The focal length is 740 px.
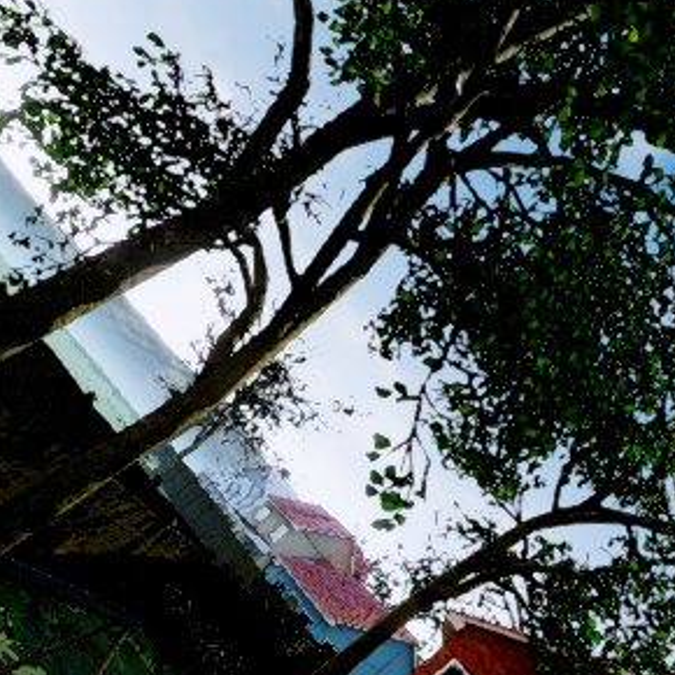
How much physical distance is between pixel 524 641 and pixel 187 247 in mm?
15370

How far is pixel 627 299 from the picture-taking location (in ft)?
53.9

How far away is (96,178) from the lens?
31.6 ft

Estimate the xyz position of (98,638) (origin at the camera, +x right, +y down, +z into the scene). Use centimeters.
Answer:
(-464, 605, 1479)

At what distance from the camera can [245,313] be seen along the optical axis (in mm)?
10704

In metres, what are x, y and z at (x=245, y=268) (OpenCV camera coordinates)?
(-1.17, -0.85, 10.82)

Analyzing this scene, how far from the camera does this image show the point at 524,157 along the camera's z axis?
1057cm

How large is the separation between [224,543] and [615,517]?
1291 inches

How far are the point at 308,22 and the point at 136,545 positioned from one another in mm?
10549

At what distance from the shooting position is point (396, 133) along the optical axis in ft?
36.8

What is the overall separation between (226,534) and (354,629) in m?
11.0

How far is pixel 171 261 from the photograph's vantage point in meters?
15.2

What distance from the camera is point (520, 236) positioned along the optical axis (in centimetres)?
583

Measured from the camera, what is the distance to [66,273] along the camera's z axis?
45.1 feet

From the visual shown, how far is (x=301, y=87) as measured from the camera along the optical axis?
1600 cm

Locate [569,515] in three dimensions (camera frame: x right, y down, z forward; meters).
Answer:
(7.01, 5.39, 21.11)
